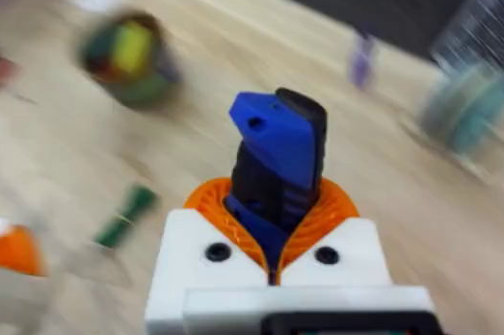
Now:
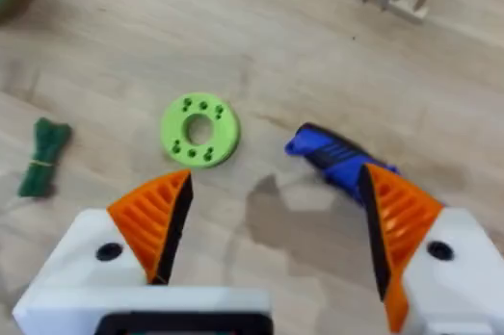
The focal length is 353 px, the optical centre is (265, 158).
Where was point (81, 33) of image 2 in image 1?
[194, 126]
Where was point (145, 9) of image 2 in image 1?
hidden
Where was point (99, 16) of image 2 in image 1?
[213, 117]
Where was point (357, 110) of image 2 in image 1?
[416, 252]
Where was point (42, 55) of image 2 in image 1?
[159, 135]
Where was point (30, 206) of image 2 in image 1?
[99, 255]
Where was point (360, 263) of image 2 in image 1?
out of view
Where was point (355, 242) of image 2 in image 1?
out of view
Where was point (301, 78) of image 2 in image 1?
[368, 209]
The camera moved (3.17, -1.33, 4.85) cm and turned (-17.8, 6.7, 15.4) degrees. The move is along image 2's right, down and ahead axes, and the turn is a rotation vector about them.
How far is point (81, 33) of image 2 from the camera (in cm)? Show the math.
Same point in image 1: (194, 126)
Lens distortion: small
Without the rotation = (194, 126) rotated by (17.8, -6.7, -15.4) degrees = (121, 36)
Parallax in x = 121 - 81 = 40 px
Pixels from centre = 121 - 265 = -144 px
Depth = (focal length * move right - pixels from centre * move ahead) / parallax = (353 * 3.17 - (-144) * 4.85) / 40 = (1119.01 - (-698.4)) / 40 = 1817.41 / 40 = 45.4 cm
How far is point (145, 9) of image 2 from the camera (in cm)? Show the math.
Same point in image 1: hidden, so can't triangulate
Estimated depth ≈ 44.7 cm
